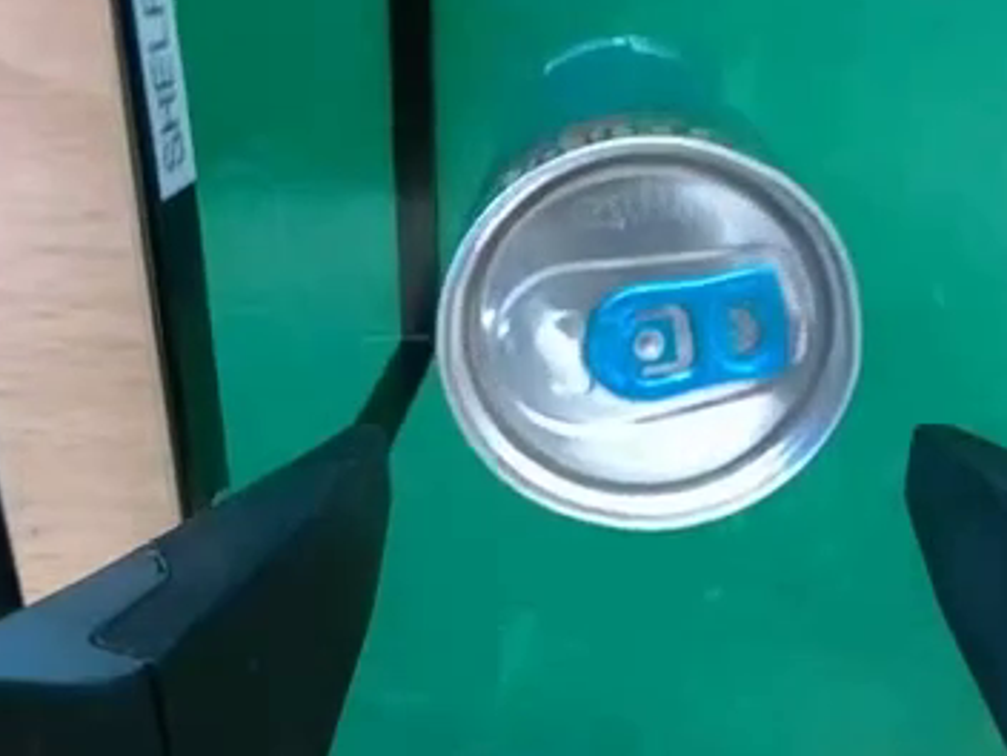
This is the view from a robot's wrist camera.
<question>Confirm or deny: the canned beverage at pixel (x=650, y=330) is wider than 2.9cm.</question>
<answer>Yes.</answer>
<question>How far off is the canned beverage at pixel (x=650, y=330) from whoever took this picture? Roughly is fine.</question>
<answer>12cm.</answer>
